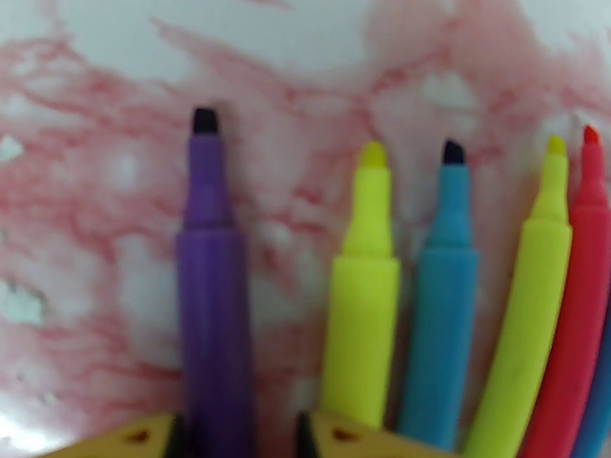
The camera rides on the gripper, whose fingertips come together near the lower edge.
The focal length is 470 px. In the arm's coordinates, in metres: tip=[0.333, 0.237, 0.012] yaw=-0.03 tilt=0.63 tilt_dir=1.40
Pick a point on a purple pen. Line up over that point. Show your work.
Purple pen: pixel (214, 317)
Spot straight below the gripper: (251, 439)
Error right in the picture ~ -0.008 m
Error up in the picture ~ 0.028 m
Picture right, in the arm's axes = (cos(yaw), sin(yaw)) = (cos(-0.03), sin(-0.03)) = (1.000, -0.030)
Picture up, in the arm's axes = (-sin(yaw), cos(yaw)) = (0.030, 1.000)
Move = error right * picture right + error up * picture up = -0.008 * (1.000, -0.030) + 0.028 * (0.030, 1.000) = (-0.007, 0.028) m
Goal = tip + move = (0.333, 0.237) + (-0.007, 0.028) = (0.326, 0.265) m
Distance to move = sqrt((-0.007)**2 + 0.028**2) = 0.029 m
Lined up to begin with (within 0.02 m)? 0.029 >= 0.02, so no
